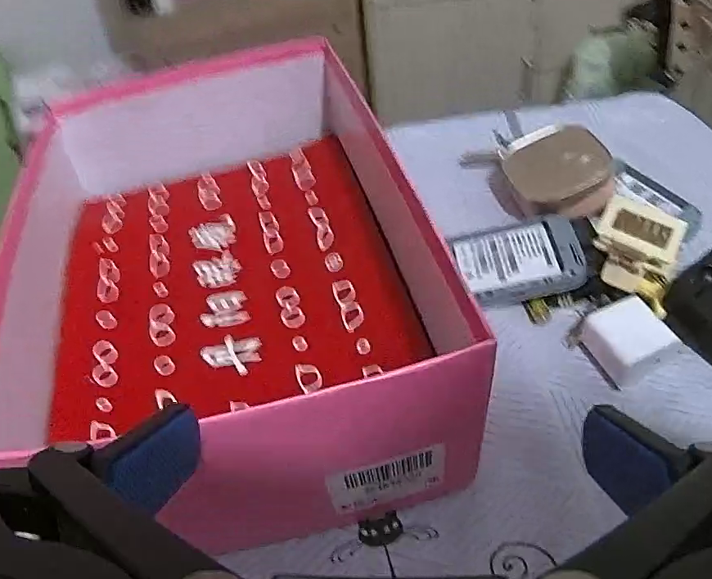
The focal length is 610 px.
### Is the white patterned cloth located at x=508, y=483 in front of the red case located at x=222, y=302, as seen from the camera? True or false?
true

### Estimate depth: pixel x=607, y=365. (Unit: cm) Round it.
31 cm

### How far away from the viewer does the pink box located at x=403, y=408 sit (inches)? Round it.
8 in

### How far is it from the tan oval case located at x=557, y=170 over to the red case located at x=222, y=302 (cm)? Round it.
24 cm

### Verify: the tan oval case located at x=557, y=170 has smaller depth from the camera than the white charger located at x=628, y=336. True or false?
false

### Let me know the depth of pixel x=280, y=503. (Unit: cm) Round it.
24 cm

